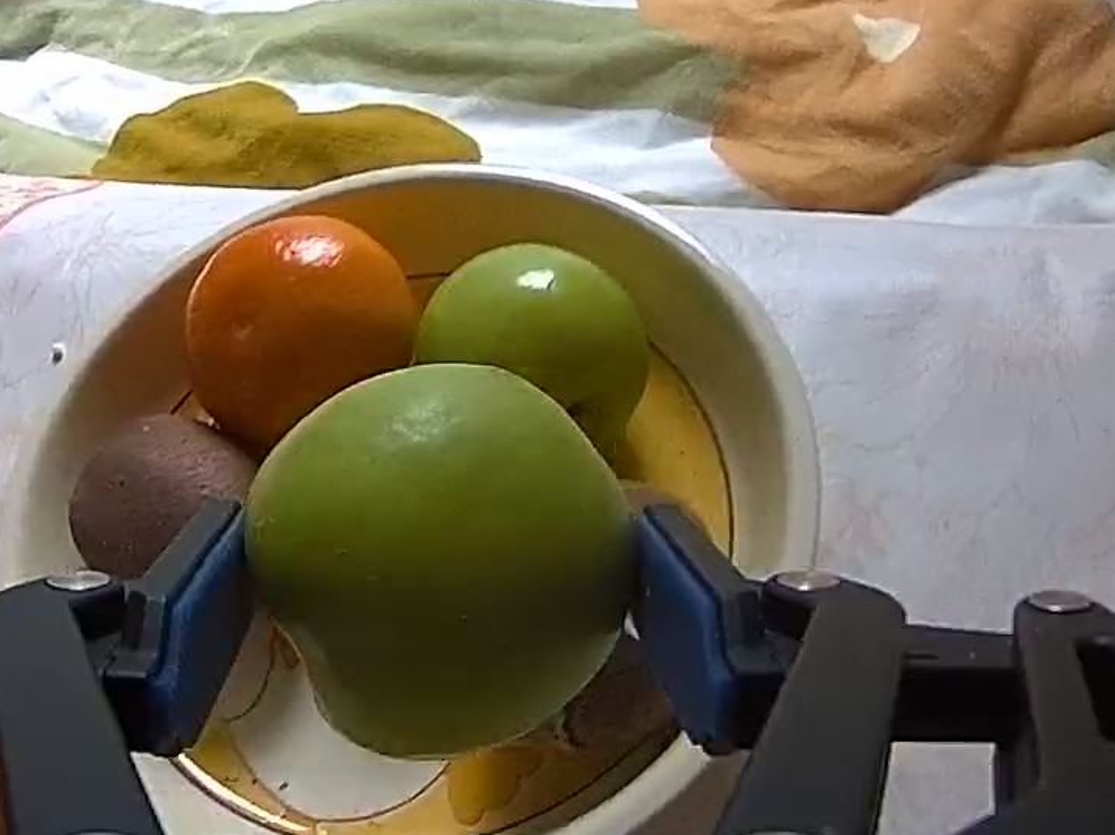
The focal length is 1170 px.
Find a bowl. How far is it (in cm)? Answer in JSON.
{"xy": [723, 429], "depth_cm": 27.8}
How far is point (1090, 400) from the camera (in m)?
0.267
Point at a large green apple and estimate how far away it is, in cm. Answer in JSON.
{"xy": [534, 311], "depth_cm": 26.3}
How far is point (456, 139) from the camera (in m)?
0.639
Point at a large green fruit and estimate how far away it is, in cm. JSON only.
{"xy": [437, 535], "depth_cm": 12.0}
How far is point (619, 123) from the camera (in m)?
0.617
